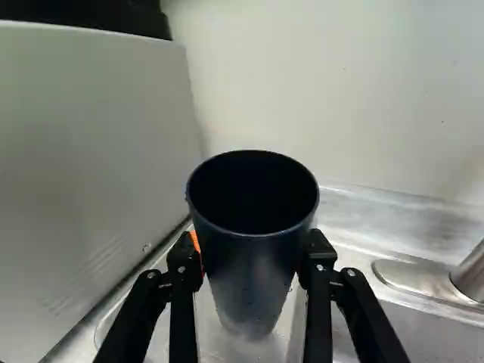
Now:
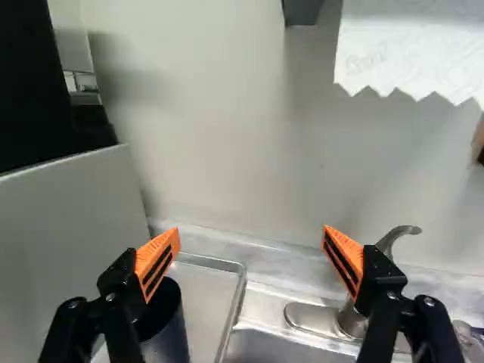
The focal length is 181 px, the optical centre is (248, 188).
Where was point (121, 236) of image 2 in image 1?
[176, 164]
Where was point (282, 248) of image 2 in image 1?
[367, 193]
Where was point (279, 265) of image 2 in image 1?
[360, 215]
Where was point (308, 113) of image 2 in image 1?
out of view
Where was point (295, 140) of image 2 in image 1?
[418, 20]
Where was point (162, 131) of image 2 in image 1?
[220, 37]
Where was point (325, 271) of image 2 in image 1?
[429, 223]
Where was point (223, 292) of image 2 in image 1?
hidden
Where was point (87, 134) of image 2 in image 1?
[139, 14]
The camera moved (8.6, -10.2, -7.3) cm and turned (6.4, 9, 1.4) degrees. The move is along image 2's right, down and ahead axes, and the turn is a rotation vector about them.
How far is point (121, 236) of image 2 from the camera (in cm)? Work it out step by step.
In image 1: (176, 164)
Lens distortion: small
Without the rotation = (176, 164) rotated by (-6.4, -9, -1.4) degrees = (141, 186)
Disparity in y = 186 - 236 = -50 px
Pixels from centre = 186 - 188 = -2 px
Depth = (focal length × move down - pixels from centre × move ahead) / disparity = (181 × (-10.2) - (-2) × (-7.3)) / (-50) = (-1846.2 - 14.6) / (-50) = -1860.8 / (-50) = 37.2 cm
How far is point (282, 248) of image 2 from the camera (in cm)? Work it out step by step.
In image 1: (367, 193)
Lens distortion: small
Without the rotation = (367, 193) rotated by (-6.4, -9, -1.4) degrees = (331, 210)
Disparity in x = 331 - 282 = 49 px
Pixels from centre = 331 - 248 = 83 px
Depth = (focal length × move right - pixels from centre × move ahead) / disparity = (181 × 8.6 - 83 × (-7.3)) / 49 = (1556.6 - (-605.9)) / 49 = 2162.5 / 49 = 44.1 cm
